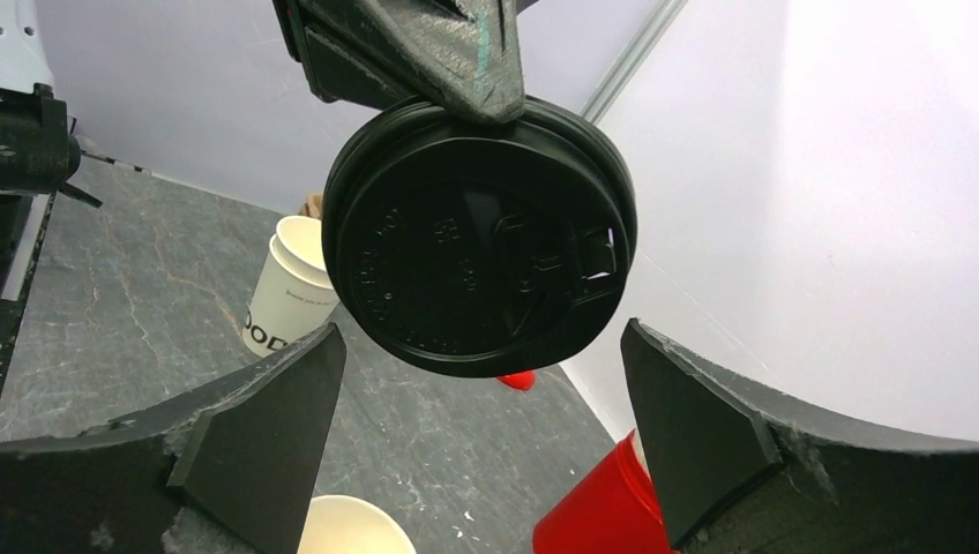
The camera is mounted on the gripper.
1. left or right for the cup at (x=293, y=299)
[1] right [2] left
2
2. I need the approach-axis distance from the fingertips to the cup at (x=293, y=299).
[1] 14 in [2] 48 in [3] 26 in [4] 7 in
4
